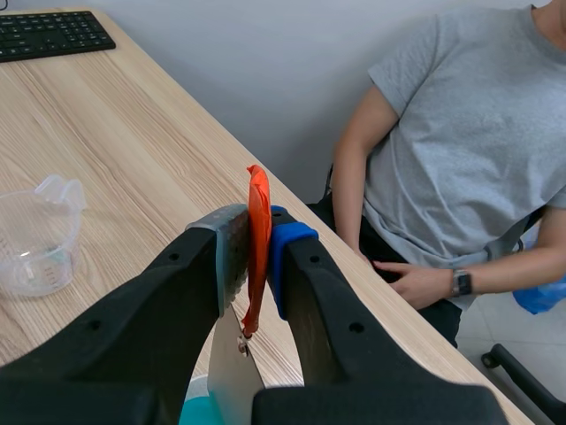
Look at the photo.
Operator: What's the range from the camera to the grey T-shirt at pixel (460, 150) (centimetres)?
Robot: 69.2 centimetres
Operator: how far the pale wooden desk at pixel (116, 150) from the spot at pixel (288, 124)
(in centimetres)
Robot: 57.2 centimetres
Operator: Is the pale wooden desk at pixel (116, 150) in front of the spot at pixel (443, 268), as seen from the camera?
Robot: yes
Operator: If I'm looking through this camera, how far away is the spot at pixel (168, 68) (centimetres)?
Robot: 86.7 centimetres
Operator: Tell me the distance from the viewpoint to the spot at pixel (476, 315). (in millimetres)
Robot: 1507 millimetres
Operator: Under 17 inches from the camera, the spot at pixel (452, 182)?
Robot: no
